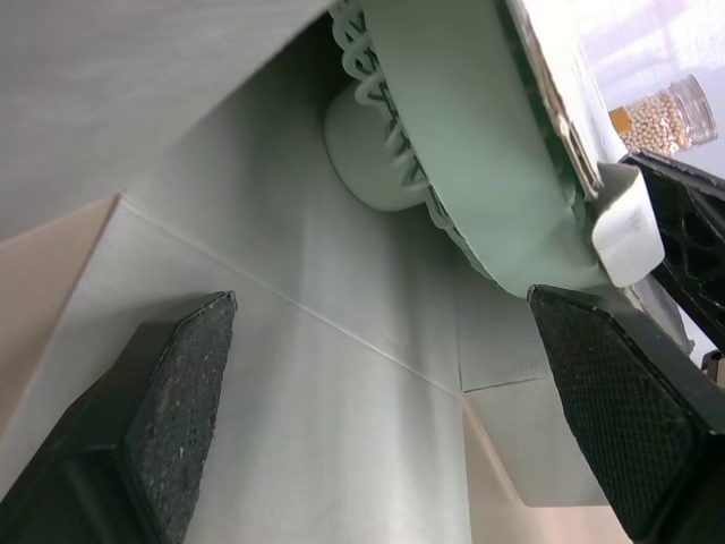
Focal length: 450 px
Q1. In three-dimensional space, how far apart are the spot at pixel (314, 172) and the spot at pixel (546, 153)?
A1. 8.9 centimetres

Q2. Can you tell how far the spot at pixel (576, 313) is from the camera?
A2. 8.2 centimetres

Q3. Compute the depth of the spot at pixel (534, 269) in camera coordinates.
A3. 9.8 centimetres

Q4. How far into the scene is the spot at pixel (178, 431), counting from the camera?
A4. 6.9 centimetres

